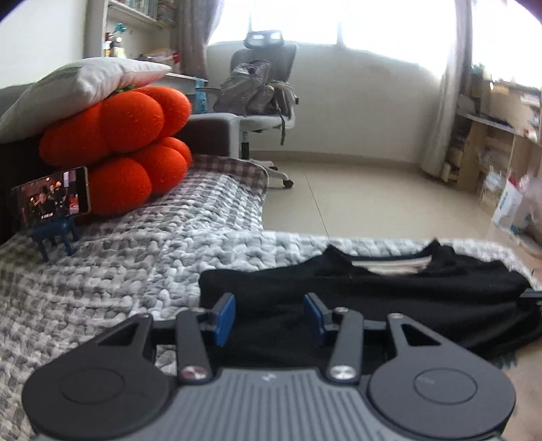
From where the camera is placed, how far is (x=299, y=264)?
10.60 inches

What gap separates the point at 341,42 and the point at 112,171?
2154 millimetres

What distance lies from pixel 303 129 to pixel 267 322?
2093mm

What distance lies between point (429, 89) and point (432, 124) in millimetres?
350

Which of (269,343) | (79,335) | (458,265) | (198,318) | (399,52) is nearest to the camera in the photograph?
(198,318)

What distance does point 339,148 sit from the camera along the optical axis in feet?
6.831

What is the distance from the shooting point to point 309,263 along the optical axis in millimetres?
267

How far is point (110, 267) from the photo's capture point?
28.5 centimetres

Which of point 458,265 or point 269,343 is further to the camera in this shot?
point 458,265

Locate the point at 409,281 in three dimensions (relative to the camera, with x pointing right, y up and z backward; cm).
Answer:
(14.5, -4.3, -23.0)

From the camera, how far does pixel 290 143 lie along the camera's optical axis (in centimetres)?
207.1

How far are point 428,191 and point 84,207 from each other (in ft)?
7.020

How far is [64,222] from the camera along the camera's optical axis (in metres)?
0.289

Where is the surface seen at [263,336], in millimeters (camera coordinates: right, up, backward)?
(-4, -69, -171)

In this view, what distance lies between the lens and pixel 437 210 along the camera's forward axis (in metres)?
1.419

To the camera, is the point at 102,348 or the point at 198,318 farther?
the point at 198,318

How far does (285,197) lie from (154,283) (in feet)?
4.146

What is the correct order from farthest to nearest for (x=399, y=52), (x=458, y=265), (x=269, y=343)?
(x=399, y=52), (x=458, y=265), (x=269, y=343)

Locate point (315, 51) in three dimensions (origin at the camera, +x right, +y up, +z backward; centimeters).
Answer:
(38.7, 155.7, -164.8)

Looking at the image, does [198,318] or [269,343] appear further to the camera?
[269,343]

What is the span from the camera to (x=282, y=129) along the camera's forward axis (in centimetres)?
138.2

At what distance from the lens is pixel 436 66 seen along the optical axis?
1581 millimetres

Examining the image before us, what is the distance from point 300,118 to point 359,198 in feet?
3.065
